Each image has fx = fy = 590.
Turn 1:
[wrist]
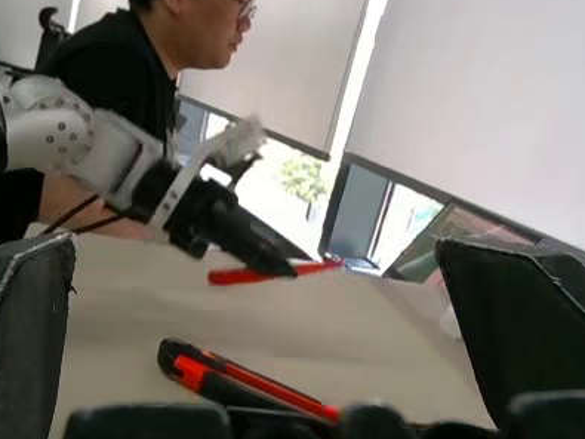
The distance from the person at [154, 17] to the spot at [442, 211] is 62cm.
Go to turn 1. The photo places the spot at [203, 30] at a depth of 92cm.
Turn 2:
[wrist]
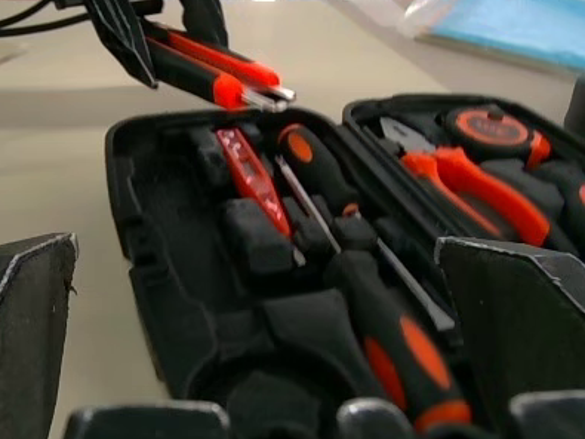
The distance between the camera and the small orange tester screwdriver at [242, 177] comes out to 30cm.
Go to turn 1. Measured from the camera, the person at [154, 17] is 91cm away.
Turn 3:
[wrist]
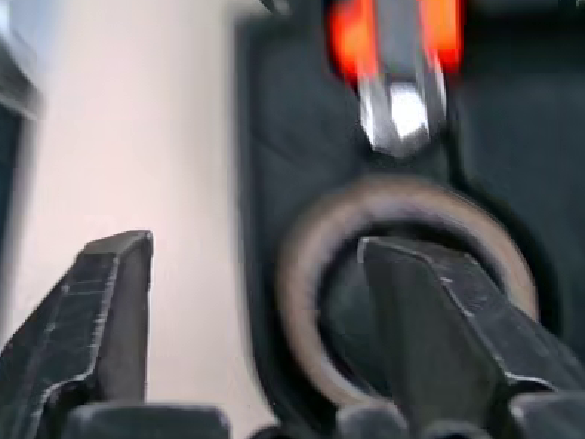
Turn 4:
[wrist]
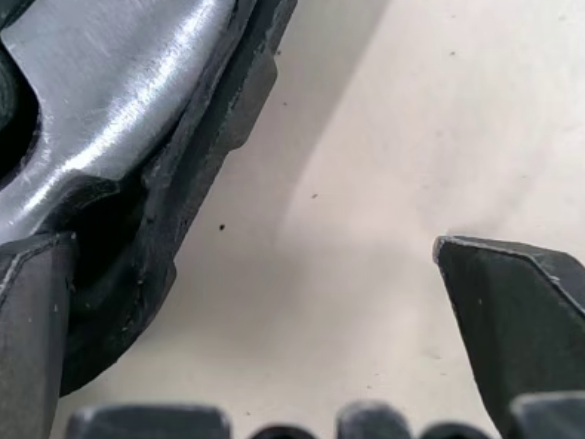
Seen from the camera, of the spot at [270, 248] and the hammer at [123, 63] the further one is the spot at [270, 248].
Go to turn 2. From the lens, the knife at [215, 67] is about 32cm away.
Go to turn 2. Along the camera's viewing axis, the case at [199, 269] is 26cm out.
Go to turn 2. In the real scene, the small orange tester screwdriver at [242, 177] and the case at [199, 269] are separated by 6cm, point to point.
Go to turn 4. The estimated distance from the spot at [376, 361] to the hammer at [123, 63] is 7cm.
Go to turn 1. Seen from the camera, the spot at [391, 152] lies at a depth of 136cm.
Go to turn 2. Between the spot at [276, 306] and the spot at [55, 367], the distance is 15cm.
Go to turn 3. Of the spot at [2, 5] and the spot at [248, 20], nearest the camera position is the spot at [248, 20].
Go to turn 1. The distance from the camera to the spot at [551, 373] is 7cm.
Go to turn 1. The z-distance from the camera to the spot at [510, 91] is 110cm.
